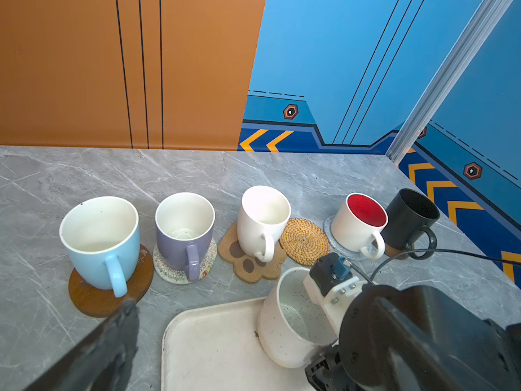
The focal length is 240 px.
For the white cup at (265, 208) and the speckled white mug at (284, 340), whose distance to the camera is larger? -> the white cup
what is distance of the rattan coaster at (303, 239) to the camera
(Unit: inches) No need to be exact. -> about 20 inches
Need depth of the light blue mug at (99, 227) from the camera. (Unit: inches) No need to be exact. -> about 13 inches
